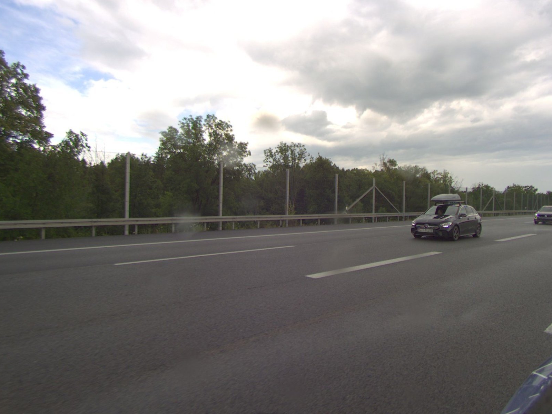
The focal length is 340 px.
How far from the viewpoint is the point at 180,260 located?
344 inches

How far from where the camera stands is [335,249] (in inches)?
436

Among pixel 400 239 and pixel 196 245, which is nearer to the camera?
pixel 196 245

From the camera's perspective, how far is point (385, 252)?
10.6 m

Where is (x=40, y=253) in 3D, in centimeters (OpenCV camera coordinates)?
(-684, 129, 978)

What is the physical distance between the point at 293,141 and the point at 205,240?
64699 millimetres

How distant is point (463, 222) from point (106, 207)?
3783cm

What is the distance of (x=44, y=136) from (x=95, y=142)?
5.45 m

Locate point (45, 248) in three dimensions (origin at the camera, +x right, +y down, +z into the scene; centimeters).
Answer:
(-744, 128, 1088)

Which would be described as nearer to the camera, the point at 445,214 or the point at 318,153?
the point at 445,214

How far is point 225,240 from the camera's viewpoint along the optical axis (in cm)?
1369

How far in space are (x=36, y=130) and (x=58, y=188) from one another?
7228 millimetres

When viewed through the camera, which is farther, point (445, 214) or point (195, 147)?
point (195, 147)

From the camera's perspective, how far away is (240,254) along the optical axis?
963 centimetres

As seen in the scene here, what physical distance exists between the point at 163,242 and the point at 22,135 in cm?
3270

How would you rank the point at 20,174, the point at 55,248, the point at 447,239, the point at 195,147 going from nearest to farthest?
1. the point at 55,248
2. the point at 447,239
3. the point at 20,174
4. the point at 195,147

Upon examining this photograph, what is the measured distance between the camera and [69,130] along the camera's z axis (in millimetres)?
32875

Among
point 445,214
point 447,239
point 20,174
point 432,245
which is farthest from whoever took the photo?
point 20,174

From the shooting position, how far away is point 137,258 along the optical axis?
9.03m

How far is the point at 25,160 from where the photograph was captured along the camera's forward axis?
3019 cm

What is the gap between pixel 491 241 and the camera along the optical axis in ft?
45.3

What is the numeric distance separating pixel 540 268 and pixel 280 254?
629cm

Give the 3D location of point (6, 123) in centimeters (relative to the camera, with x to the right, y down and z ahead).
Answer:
(-2446, -727, 3036)
